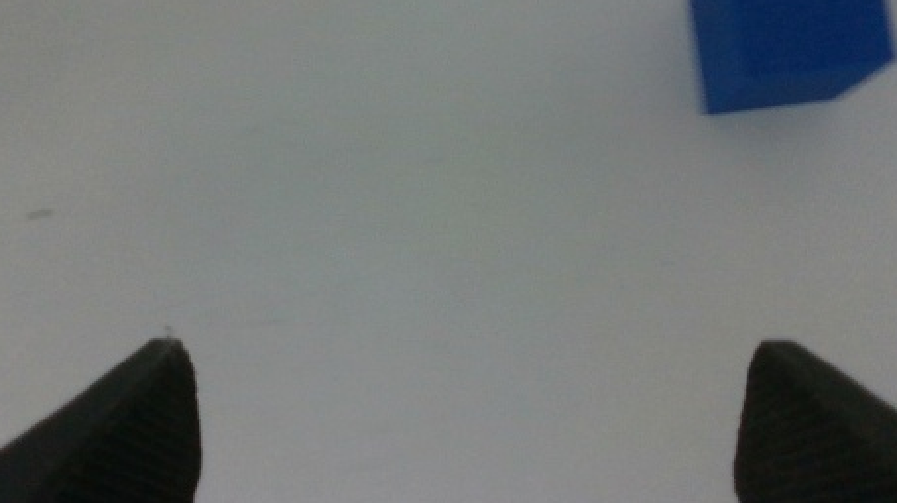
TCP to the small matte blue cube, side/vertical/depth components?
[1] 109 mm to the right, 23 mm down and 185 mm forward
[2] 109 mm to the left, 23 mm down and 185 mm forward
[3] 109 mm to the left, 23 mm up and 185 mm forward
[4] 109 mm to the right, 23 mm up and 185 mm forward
[4] 109 mm to the right, 23 mm up and 185 mm forward

